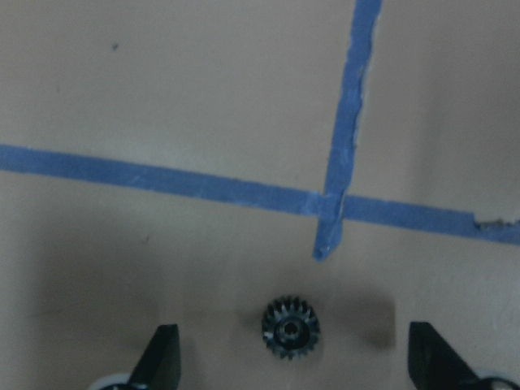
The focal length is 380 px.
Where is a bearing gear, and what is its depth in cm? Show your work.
Position in the image: (289, 322)
Endpoints: (280, 298), (299, 356)
Size in pixels = √((299 - 280)² + (356 - 298)²) = 61 px
Real size ≈ 2.4 cm
Depth = focal length × real size / size in pixels = 380 × 2.4 / 61 = 15.0 cm
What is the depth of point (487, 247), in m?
0.15
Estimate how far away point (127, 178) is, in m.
0.15
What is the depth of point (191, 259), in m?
0.15
